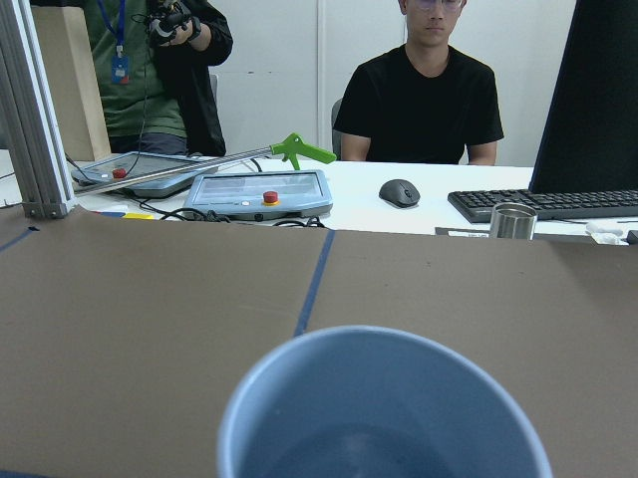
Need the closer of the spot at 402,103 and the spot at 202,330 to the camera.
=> The spot at 202,330.
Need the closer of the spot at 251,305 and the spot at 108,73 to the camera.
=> The spot at 251,305.
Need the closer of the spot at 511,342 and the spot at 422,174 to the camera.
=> The spot at 511,342.
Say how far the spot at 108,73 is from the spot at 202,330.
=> 131.5 cm.
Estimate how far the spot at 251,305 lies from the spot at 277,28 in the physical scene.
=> 213.8 cm.
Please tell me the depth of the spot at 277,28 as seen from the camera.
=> 228.7 cm.
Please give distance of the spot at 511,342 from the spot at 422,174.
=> 80.0 cm.
